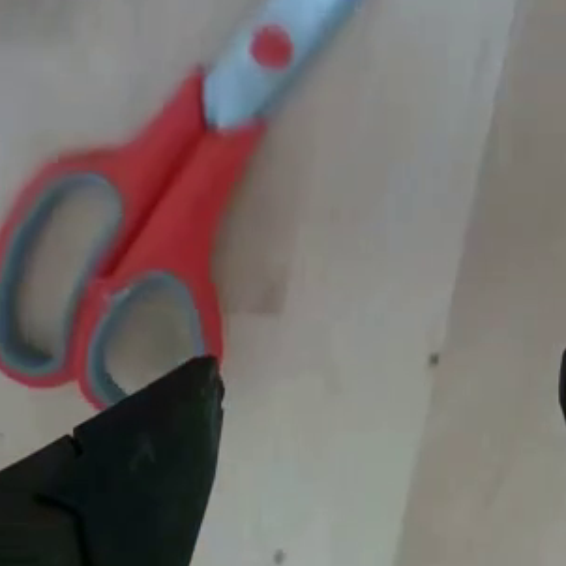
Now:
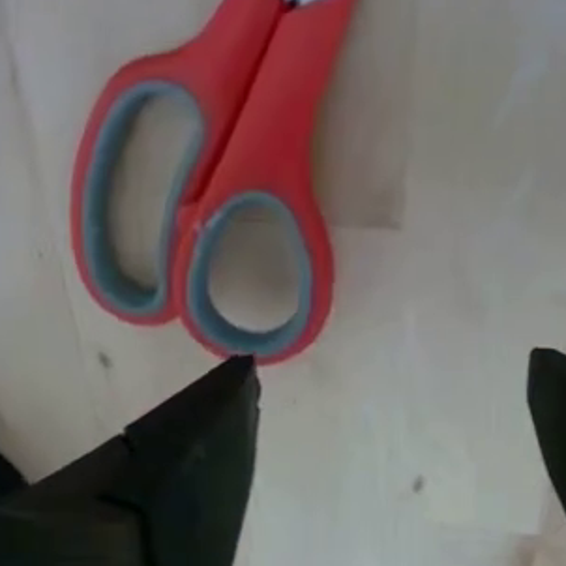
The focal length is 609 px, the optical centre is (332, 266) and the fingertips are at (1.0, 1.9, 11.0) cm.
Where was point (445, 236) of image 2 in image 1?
[318, 326]
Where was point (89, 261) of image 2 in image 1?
out of view
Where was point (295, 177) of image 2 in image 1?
[199, 262]
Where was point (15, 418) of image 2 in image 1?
out of view
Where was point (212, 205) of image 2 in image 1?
[123, 280]
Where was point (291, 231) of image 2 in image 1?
[188, 309]
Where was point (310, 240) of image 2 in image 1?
[204, 315]
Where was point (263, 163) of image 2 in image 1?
[172, 249]
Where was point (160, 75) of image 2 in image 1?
[87, 169]
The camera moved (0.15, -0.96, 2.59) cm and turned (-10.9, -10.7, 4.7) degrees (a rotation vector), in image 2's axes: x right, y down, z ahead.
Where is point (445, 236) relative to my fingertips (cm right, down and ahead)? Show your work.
Same point in image 1: (318, 326)
Lens distortion: small
With the camera's turn undone = (318, 326) rotated by (10.9, 10.7, -4.7) degrees = (433, 206)
Disparity in y = 206 - 236 = -30 px
Pixels from centre = 206 - 266 = -60 px
Depth = (focal length * move down - pixels from centre * move ahead) / disparity = (609 * (-0.96) - (-60) * 2.59) / (-30) = (-584.64 - (-155.4)) / (-30) = -429.24 / (-30) = 14.3 cm
Right of the camera = (x - centre x) * depth / focal length = (445 - 332) * 14.3 / 609 = 2.7 cm
Down from the camera = (y - centre y) * depth / focal length = (236 - 266) * 14.3 / 609 = -0.7 cm
From the fingertips = (right, down, depth) - fingertips = (2.7, -0.7, 14.3) - (1.0, 1.9, 11.0) = (1.7, -2.6, 3.3) cm
Between the fingers? no
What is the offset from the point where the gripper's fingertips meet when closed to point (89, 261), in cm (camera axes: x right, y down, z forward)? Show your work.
Same point in image 1: out of view, so can't triangulate
Depth ≈ 15.2 cm
Right of the camera = (x - centre x) * depth / focal length = (89 - 332) * 15.2 / 609 = -6.1 cm
Down from the camera = (y - centre y) * depth / focal length = (261 - 266) * 15.2 / 609 = -0.1 cm
From the fingertips = (right, down, depth) - fingertips = (-6.1, -0.1, 15.2) - (1.0, 1.9, 11.0) = (-7.1, -2.0, 4.2) cm
Between the fingers? no
